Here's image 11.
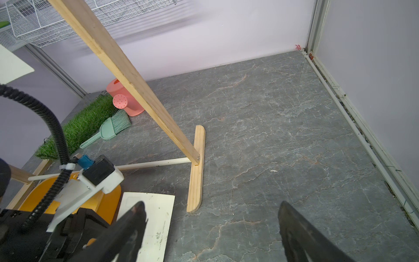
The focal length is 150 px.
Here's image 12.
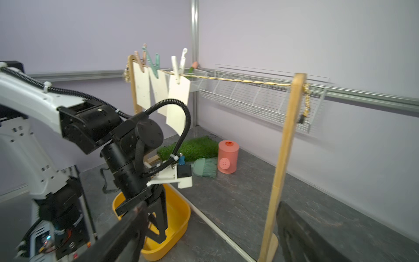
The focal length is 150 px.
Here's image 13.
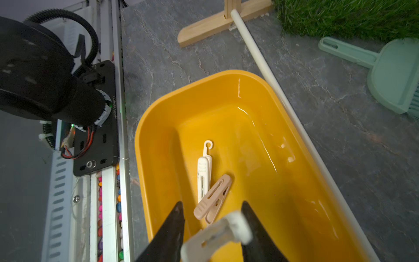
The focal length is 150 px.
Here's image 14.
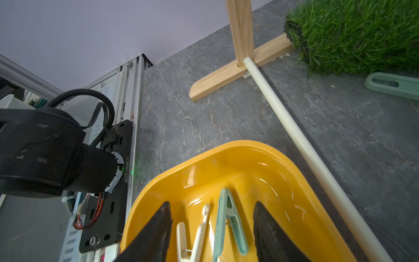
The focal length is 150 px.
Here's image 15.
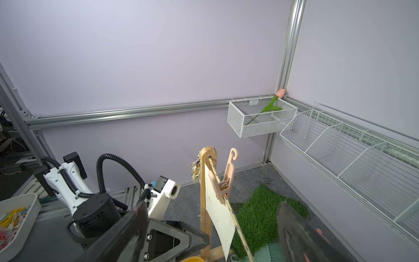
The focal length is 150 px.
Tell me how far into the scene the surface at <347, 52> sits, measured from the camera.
About 46.9 centimeters.

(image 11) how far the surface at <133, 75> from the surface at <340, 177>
Straight line: 40.8 centimeters.

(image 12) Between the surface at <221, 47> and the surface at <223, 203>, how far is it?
They're about 72.6 centimeters apart.

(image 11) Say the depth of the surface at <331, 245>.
6.2 centimeters or so.

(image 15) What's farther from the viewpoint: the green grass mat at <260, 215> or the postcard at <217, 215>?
The green grass mat, by depth.

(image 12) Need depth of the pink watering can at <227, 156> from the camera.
Its depth is about 64.6 centimeters.

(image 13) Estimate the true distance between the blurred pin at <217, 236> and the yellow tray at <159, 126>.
~14.2 centimeters

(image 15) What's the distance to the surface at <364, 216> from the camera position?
48.0 centimeters or so.

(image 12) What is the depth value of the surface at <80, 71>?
It's roughly 60.6 centimeters from the lens.

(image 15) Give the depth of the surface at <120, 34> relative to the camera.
47.9 centimeters, roughly.

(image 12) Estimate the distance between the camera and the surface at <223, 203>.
Maybe 55.8 centimeters.

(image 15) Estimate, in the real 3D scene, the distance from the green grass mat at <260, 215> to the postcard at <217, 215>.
That's roughly 40.1 centimeters.

